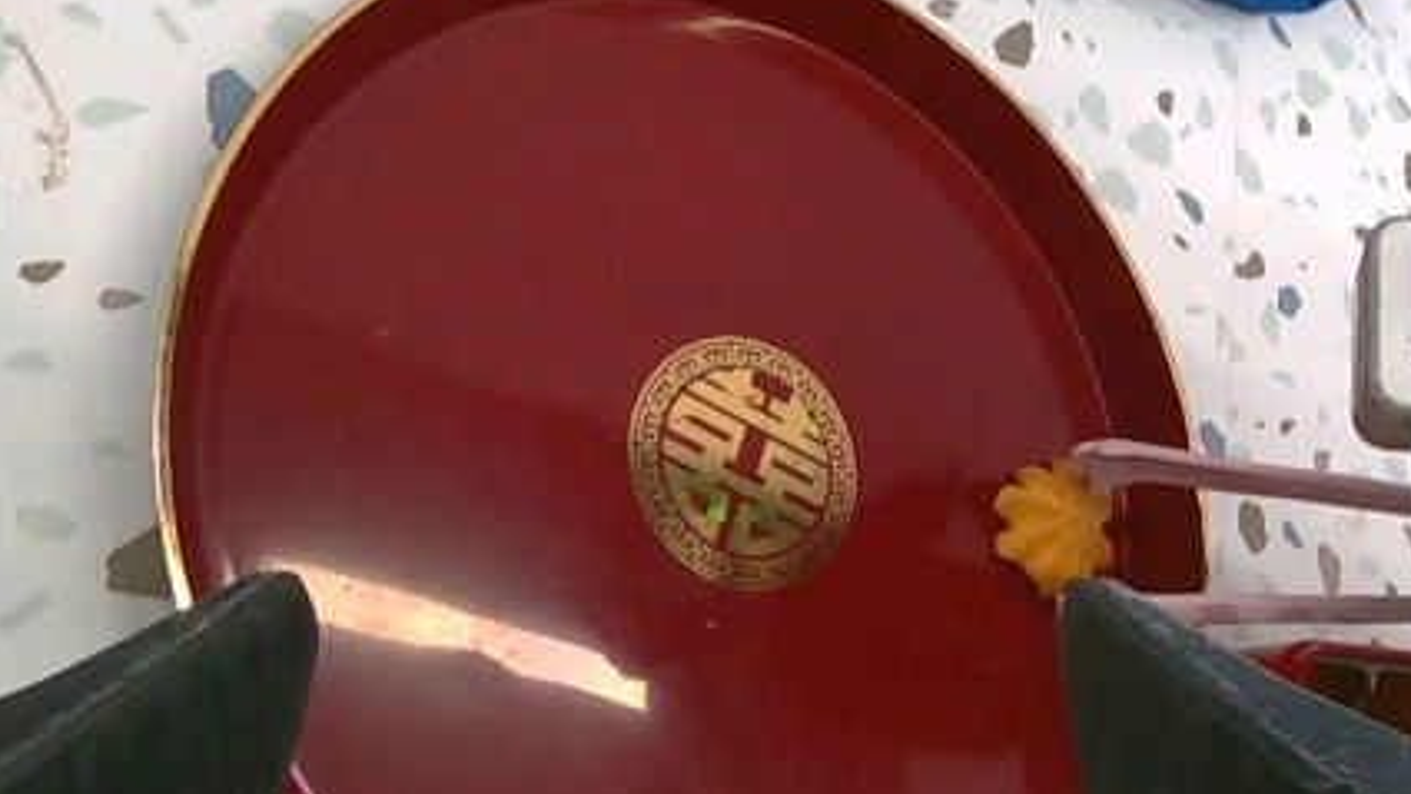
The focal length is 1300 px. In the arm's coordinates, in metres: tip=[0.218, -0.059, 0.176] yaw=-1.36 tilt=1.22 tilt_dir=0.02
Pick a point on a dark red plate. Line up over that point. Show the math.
Dark red plate: pixel (499, 260)
Where the gripper would land: (357, 726)
Gap right in the image ≈ 0.024 m
Gap up in the image ≈ 0.118 m
Image right, in the arm's axes = (cos(yaw), sin(yaw)) = (cos(-1.36), sin(-1.36)) = (0.209, -0.978)
Image up, in the arm's axes = (-sin(yaw), cos(yaw)) = (0.978, 0.209)
Move = gap right × image right + gap up × image up = 0.024 × (0.209, -0.978) + 0.118 × (0.978, 0.209) = (0.120, 0.001) m
Target = tip + move = (0.218, -0.059) + (0.120, 0.001) = (0.338, -0.058) m
Length of the move = √(0.120² + 0.001²) = 0.120 m
Lined up before moving (within 0.02 m)? 0.120 ≥ 0.02, so no
